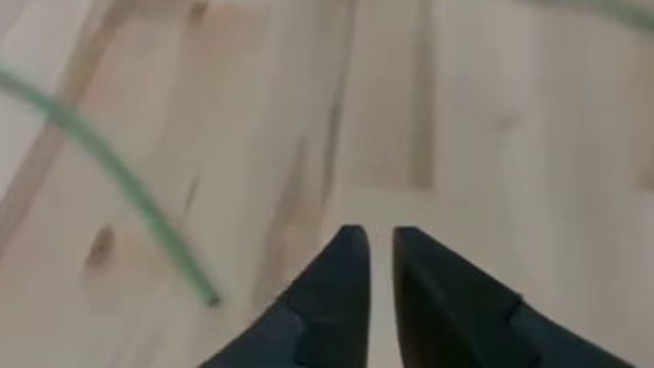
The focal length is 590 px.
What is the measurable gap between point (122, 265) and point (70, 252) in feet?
0.072

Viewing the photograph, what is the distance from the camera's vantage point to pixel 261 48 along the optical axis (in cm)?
29.6

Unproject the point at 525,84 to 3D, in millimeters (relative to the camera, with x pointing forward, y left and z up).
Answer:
(287, -98, 49)

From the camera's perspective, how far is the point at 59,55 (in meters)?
0.289

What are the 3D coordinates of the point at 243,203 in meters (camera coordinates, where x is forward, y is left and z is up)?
(0.242, 0.034, -0.007)

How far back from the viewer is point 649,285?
22.6 cm

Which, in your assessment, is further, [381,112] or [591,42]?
[591,42]

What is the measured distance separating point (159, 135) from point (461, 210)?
5.31 inches

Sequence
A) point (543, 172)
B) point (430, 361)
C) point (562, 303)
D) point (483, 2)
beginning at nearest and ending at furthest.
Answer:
1. point (430, 361)
2. point (562, 303)
3. point (543, 172)
4. point (483, 2)

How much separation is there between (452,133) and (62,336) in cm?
17.7

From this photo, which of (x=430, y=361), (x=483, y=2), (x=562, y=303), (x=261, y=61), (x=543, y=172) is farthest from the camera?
(x=483, y=2)

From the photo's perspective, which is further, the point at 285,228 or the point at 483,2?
the point at 483,2

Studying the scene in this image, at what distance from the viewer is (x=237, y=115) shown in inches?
10.63

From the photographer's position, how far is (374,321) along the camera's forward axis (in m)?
0.215

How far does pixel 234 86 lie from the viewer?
28.0 cm

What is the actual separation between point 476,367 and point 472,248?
17.6 centimetres

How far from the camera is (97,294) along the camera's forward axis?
21.7cm

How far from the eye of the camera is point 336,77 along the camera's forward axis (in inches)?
11.28

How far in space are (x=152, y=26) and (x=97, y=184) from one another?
10.2cm

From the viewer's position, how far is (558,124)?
27.2cm

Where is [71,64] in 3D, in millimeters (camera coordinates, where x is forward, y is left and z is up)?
(286, 125, 59)

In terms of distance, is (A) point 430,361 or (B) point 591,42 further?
(B) point 591,42

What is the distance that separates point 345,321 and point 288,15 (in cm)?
26.7
